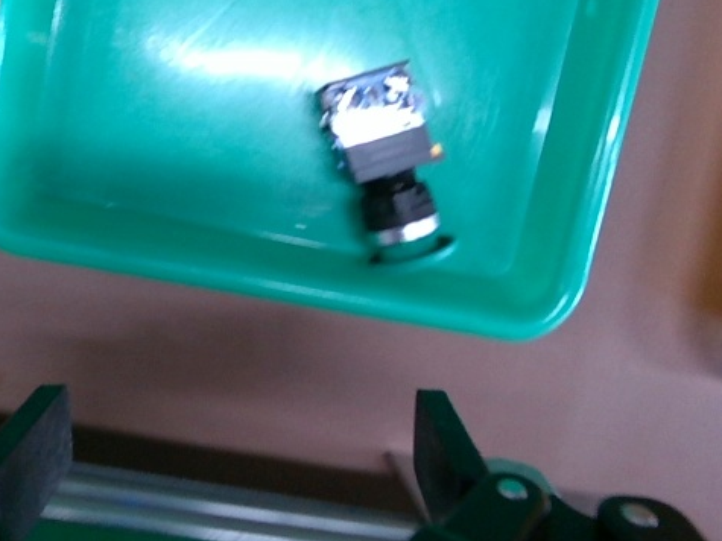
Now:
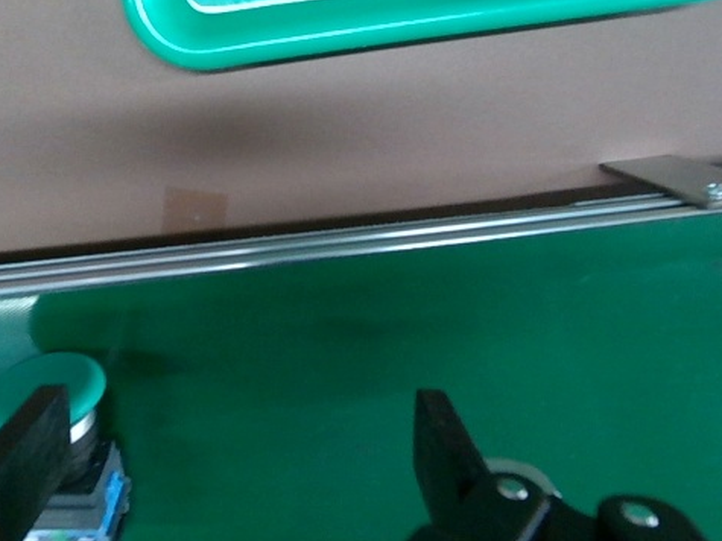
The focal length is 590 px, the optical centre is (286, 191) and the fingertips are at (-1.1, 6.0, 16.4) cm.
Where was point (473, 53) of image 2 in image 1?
[292, 319]
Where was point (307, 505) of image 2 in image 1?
out of view
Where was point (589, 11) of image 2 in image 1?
[404, 318]
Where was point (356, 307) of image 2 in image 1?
out of view
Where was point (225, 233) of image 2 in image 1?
out of view
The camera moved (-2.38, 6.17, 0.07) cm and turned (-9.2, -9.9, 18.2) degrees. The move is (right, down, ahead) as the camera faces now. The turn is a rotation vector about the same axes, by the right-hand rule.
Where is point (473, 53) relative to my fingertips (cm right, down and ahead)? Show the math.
Same point in image 1: (292, 319)
Lens distortion: small
With the camera's turn undone = (292, 319) rotated by (9.2, 9.9, -18.2) degrees = (418, 201)
Disparity in y = 201 - 53 = 148 px
Pixels from centre = 201 - 191 = 10 px
Depth = (focal length × move down - pixels from centre × move ahead) / disparity = (590 × 6.17 - 10 × 0.07) / 148 = (3640.3 - 0.7) / 148 = 3639.6 / 148 = 24.6 cm
Right of the camera = (x - centre x) × depth / focal length = (473 - 286) × 24.6 / 590 = 7.8 cm
Down from the camera = (y - centre y) × depth / focal length = (53 - 191) × 24.6 / 590 = -5.8 cm
Offset = (right, down, depth) - fingertips = (7.8, -5.8, 24.6) - (-1.1, 6.0, 16.4) = (8.9, -11.8, 8.2) cm
Between the fingers? no
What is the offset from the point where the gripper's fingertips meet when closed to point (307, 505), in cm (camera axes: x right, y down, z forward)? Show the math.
Same point in image 1: out of view, so can't triangulate
Depth ≈ 23.0 cm
Right of the camera ≈ 0.8 cm
Down from the camera ≈ 12.4 cm
Offset = (right, down, depth) - fingertips = (0.8, 12.4, 23.0) - (-1.1, 6.0, 16.4) = (1.9, 6.4, 6.6) cm
Between the fingers? no
